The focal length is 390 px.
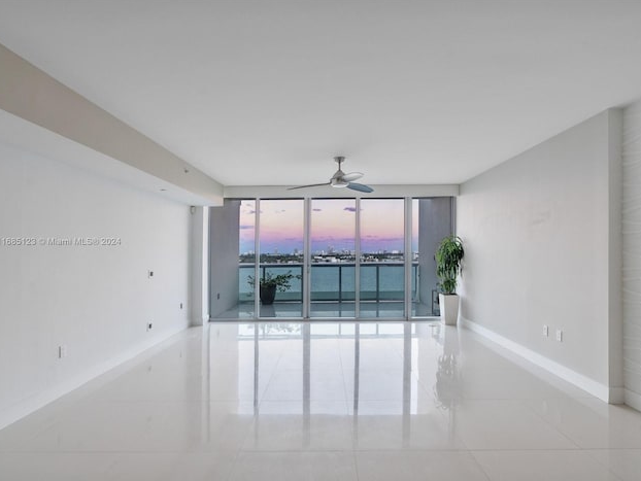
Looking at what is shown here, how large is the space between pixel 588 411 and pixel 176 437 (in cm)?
330

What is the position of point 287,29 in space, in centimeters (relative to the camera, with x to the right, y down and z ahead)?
(-18, -116, 215)

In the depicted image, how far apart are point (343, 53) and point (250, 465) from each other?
2.63 metres

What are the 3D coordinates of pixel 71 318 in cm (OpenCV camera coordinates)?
(-242, 76, 379)

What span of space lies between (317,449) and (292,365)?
6.34ft

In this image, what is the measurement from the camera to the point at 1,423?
291cm

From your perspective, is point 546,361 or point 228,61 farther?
point 546,361

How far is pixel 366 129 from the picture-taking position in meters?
3.93

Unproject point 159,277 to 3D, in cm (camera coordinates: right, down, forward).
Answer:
(-239, 55, 580)

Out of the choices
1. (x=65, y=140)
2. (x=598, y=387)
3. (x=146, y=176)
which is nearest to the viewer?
(x=65, y=140)

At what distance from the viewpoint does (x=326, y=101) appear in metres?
3.18

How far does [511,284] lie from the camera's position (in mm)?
5234

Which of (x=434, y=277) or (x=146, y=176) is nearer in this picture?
(x=146, y=176)

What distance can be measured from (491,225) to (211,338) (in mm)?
4588

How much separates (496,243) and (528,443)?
3.48 meters

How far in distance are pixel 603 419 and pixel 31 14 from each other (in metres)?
4.66

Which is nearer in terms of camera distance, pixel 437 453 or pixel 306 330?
pixel 437 453

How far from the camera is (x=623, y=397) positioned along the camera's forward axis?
341 centimetres

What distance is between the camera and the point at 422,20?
81.3 inches

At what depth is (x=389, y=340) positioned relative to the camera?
584 cm

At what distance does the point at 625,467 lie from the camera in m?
2.44

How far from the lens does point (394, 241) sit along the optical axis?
24.9 feet

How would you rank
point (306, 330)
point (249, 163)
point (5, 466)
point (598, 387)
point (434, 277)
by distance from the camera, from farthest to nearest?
point (434, 277), point (306, 330), point (249, 163), point (598, 387), point (5, 466)
